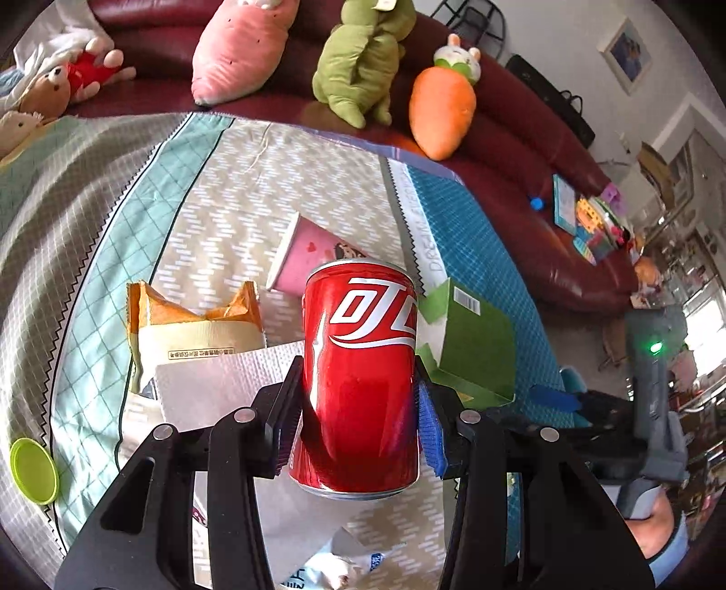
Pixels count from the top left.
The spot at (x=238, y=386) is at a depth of 14.9 cm.
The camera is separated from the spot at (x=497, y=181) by 94.5 cm.
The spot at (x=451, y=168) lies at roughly 80.3 cm from the camera.
